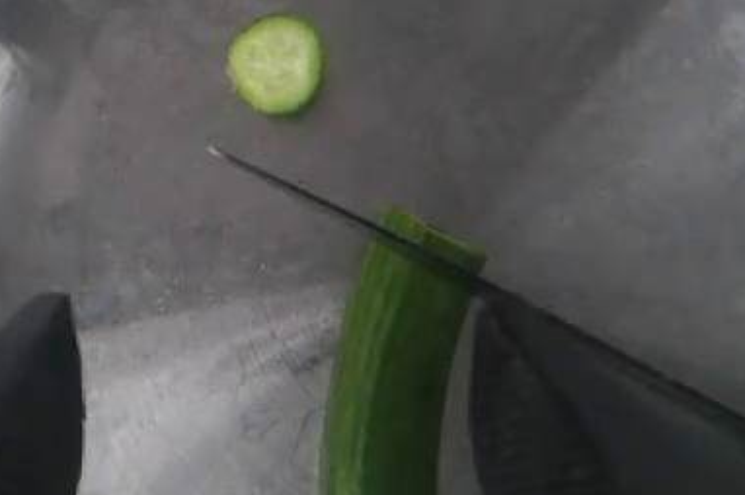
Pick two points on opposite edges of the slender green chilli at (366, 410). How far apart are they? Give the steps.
Real size ≈ 2.5 cm
Opposite edges: (326, 404), (441, 423)
Size in pixels = √((441 − 326)² + (423 − 404)²) = 117 px
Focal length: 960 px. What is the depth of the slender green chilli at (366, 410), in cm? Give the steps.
Depth = focal length × real size / size in pixels = 960 × 2.5 / 117 = 20.5 cm
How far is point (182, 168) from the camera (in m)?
0.234
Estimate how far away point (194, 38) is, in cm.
24.2
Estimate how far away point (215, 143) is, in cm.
23.5
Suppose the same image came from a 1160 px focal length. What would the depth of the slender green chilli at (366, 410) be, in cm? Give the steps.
Depth = focal length × real size / size in pixels = 1160 × 2.5 / 117 = 24.8 cm
